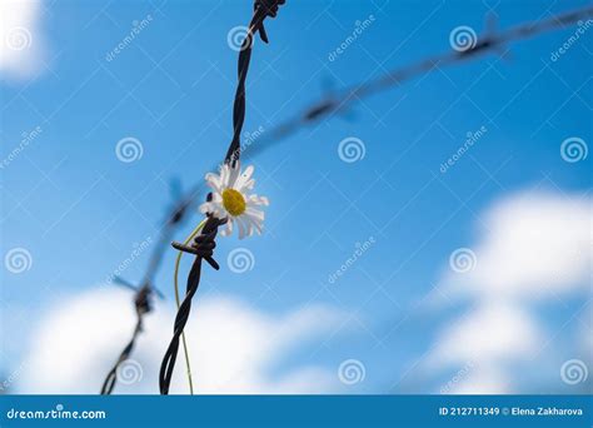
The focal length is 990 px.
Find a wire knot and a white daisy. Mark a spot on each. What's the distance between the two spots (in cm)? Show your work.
Wire knot: pixel (204, 243), depth ≈ 33.3 cm
White daisy: pixel (235, 200), depth ≈ 34.0 cm
Offset in the image plane ≈ 1.8 cm
Depth offset = 34.0 - 33.3 = 0.7 cm
Total distance = √(offset in the image plane² + depth offset²) = √(1.8² + 0.7²) = 1.9 cm
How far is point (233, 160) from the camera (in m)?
0.33
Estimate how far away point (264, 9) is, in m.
0.35
